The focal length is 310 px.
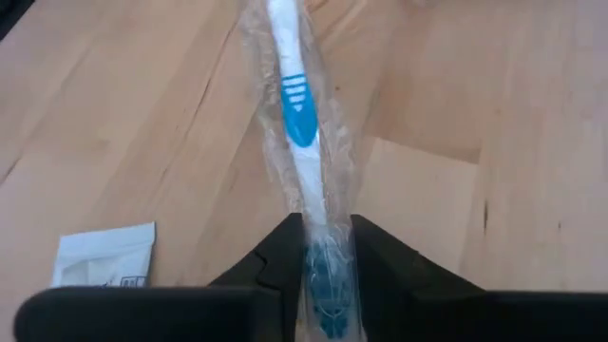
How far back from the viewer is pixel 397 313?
63 mm

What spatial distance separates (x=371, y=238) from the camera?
0.273ft

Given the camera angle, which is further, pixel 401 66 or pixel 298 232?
pixel 401 66

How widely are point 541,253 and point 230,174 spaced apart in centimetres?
10.9

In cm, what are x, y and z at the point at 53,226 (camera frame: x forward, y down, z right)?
(11.6, 2.0, -9.4)

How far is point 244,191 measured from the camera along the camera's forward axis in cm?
11.4

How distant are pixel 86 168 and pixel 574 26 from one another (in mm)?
207

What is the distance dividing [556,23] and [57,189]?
21.4 cm

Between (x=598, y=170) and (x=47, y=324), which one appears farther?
(x=598, y=170)

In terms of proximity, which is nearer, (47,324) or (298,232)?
(47,324)

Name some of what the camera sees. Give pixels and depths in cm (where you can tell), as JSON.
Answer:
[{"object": "flat white sachet", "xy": [104, 256], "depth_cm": 10.7}, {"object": "clear wrapper", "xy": [296, 104]}]

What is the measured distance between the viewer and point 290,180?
115mm

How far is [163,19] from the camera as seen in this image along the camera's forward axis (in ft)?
0.48

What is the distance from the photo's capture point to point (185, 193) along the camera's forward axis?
0.12 metres

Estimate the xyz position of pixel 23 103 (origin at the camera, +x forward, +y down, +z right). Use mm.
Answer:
(137, -32, -124)

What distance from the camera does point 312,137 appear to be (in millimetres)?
116

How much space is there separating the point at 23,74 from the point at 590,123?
0.24 meters

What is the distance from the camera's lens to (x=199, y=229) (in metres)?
0.11
